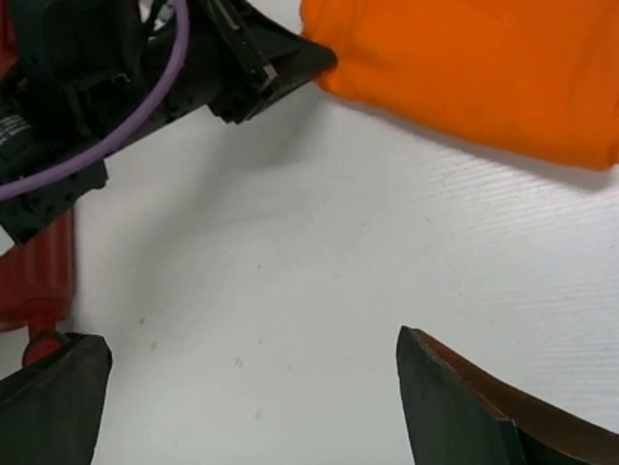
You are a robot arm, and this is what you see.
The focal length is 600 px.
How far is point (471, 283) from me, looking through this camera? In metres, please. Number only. 0.445
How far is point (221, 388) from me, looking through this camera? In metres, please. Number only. 0.504
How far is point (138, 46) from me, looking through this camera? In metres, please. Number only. 0.343
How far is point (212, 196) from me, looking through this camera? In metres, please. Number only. 0.537
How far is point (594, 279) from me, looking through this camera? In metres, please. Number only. 0.416
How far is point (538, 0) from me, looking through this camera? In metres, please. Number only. 0.438
